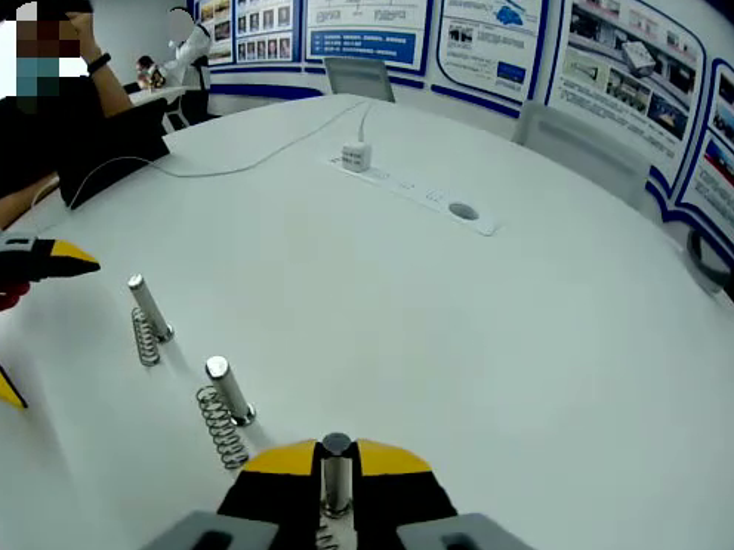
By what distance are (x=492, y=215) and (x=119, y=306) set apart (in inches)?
17.12

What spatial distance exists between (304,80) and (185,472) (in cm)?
307.1

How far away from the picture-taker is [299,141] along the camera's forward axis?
0.53 meters

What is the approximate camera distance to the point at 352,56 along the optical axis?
2.06 m

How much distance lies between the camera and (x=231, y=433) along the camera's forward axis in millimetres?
151

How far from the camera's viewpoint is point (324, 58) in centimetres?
118.9

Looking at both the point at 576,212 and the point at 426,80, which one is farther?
the point at 426,80

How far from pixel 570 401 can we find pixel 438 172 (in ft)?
1.27

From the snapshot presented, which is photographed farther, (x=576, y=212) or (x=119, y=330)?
(x=576, y=212)

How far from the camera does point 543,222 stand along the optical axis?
15.91 inches

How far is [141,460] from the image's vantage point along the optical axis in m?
0.12

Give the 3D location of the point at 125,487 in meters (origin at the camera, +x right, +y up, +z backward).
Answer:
(-0.138, -0.123, -0.107)

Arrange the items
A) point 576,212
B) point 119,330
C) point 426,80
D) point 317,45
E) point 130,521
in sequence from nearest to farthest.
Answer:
1. point 130,521
2. point 119,330
3. point 576,212
4. point 426,80
5. point 317,45

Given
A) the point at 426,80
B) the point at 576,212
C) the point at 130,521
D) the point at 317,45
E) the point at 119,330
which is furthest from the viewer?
the point at 317,45

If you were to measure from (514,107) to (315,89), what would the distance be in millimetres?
1729

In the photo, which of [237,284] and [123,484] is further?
[237,284]

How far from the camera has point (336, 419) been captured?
170 millimetres

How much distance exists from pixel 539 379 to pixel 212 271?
287mm

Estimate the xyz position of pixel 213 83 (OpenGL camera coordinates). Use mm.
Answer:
(-1956, 2619, -3230)

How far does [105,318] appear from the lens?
195 millimetres

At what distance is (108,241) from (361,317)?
0.31 m

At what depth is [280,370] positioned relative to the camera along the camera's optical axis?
190 mm

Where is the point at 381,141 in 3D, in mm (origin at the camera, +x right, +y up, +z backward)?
(31, 261, -569)
